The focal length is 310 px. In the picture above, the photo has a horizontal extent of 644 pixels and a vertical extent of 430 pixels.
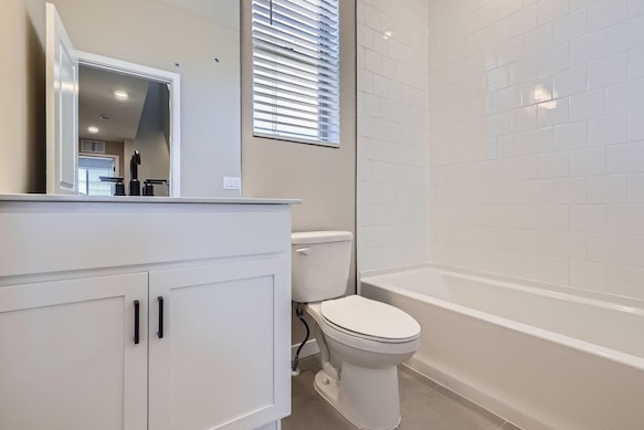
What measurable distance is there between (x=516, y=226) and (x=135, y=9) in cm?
232

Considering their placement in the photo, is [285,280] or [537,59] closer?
[285,280]

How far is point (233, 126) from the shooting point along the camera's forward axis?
62.0 inches

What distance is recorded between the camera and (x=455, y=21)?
2182mm

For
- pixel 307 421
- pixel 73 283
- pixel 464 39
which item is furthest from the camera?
pixel 464 39

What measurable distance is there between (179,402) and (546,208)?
2.00 m

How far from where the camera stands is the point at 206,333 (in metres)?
0.97

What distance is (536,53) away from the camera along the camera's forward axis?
69.9 inches

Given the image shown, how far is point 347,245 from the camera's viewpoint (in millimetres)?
1679

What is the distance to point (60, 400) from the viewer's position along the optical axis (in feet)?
2.56

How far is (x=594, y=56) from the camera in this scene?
156cm

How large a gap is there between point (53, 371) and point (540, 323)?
2121 millimetres

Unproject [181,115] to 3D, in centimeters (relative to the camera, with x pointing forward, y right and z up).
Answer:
(147, -68, 48)

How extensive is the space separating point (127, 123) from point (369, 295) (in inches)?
64.5

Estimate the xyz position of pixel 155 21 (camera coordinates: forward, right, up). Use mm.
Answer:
(1395, -768, 891)

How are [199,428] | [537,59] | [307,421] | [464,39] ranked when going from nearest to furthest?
1. [199,428]
2. [307,421]
3. [537,59]
4. [464,39]

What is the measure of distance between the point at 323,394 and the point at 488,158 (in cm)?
174

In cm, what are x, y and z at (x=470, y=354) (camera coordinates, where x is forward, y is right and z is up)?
(147, 70, -66)

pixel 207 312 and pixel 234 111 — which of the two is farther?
pixel 234 111

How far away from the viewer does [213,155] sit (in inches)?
60.1

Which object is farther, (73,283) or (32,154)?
(32,154)

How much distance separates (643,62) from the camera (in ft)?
4.65

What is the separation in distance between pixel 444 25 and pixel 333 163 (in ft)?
4.57
